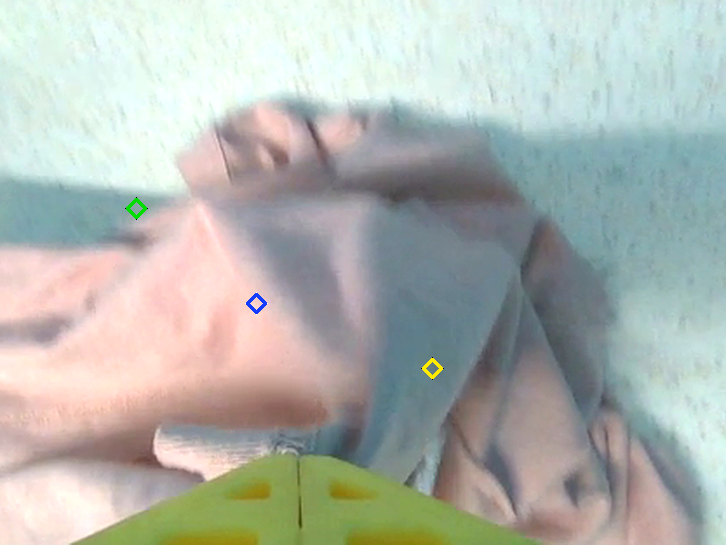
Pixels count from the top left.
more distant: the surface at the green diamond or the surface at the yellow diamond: The surface at the green diamond.
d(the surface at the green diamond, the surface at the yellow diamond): 22.5 cm.
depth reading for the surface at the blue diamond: 22.2 cm.
